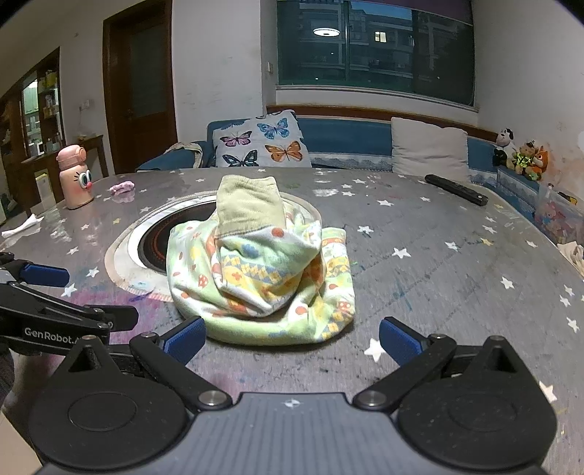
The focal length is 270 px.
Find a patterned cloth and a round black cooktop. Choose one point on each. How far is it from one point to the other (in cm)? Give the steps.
Patterned cloth: pixel (264, 276), depth: about 19.3 cm
Round black cooktop: pixel (153, 246), depth: about 34.8 cm
Gap in the image plane: about 17.8 cm
Depth gap = 34.8 - 19.3 = 15.5 cm
Total distance = sqrt(gap in the image plane^2 + depth gap^2) = sqrt(17.8^2 + 15.5^2) = 23.6 cm
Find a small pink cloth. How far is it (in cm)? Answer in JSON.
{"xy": [124, 187], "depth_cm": 55.6}
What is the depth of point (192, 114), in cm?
196.5
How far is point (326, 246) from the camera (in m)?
0.314
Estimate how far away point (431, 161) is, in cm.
157.8
